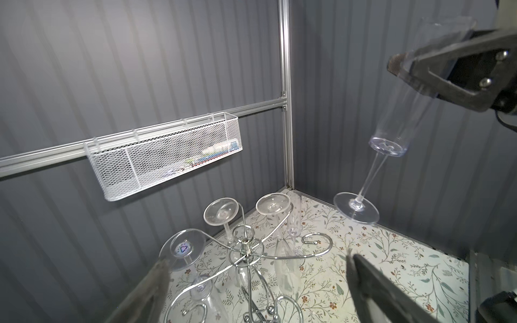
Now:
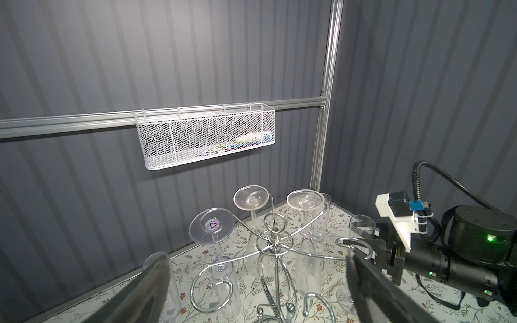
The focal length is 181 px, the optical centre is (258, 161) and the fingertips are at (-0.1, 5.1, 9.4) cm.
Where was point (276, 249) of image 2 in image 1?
[249, 259]
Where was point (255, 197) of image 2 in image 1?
[225, 210]
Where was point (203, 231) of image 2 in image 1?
[174, 257]
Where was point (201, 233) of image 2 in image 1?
[172, 259]
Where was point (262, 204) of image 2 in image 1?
[233, 216]
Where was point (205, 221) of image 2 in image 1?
[175, 246]
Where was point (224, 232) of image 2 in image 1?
[196, 253]
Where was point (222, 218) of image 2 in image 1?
[193, 239]
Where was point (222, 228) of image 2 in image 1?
[193, 250]
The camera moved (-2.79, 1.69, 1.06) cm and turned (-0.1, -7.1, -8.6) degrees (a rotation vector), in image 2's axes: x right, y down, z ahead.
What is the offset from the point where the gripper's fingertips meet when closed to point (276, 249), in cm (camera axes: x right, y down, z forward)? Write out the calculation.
Match in image 1: (249, 259)
Lens distortion: small
With the camera's turn undone = (249, 259) rotated by (0.1, 7.1, 8.6) degrees = (257, 257)
Disparity in x = 257 - 276 = -19 px
Pixels from centre = 257 - 258 = -1 px
Depth = (focal length * move right - pixels from centre * move ahead) / disparity = (181 * (-2.79) - (-1) * 1.06) / (-19) = (-504.99 - (-1.06)) / (-19) = -503.93 / (-19) = 26.5 cm
Right of the camera ~ 2.7 cm
Down from the camera ~ 12.1 cm
From the fingertips = (right, down, depth) - fingertips = (2.7, 12.1, 26.5) - (-0.1, 5.1, 9.4) = (2.8, 7.0, 17.1) cm
Would the fingertips close on that exact spot? no
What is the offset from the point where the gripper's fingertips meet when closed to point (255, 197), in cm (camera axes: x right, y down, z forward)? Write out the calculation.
Match in image 1: (225, 210)
Lens distortion: small
With the camera's turn undone = (225, 210) rotated by (0.1, 7.1, 8.6) degrees = (241, 205)
Disparity in x = 241 - 255 = -14 px
Pixels from centre = 241 - 258 = -17 px
Depth = (focal length * move right - pixels from centre * move ahead) / disparity = (181 * (-2.79) - (-17) * 1.06) / (-14) = (-504.99 - (-18.02)) / (-14) = -486.97 / (-14) = 34.8 cm
Right of the camera ~ -0.6 cm
Down from the camera ~ 6.4 cm
From the fingertips = (right, down, depth) - fingertips = (-0.6, 6.4, 34.8) - (-0.1, 5.1, 9.4) = (-0.5, 1.3, 25.4) cm
Would the fingertips close on that exact spot? no
